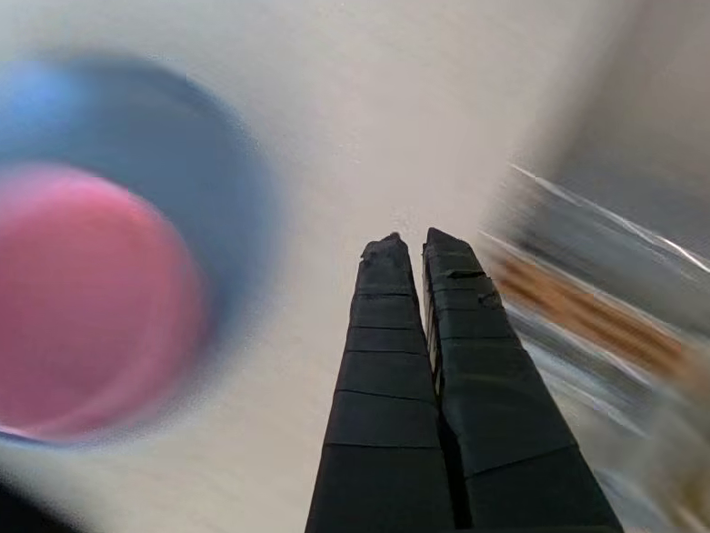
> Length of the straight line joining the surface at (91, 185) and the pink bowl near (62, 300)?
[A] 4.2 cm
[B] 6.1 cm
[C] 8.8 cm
[B] 6.1 cm
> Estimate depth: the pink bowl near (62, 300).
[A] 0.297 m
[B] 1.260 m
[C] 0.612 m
[A] 0.297 m
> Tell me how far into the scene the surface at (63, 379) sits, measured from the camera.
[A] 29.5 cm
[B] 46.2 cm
[A] 29.5 cm
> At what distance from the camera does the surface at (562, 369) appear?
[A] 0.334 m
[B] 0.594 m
[B] 0.594 m
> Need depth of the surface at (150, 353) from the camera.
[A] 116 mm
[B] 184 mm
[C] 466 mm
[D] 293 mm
[D] 293 mm
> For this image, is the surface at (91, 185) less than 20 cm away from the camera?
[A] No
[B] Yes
[A] No
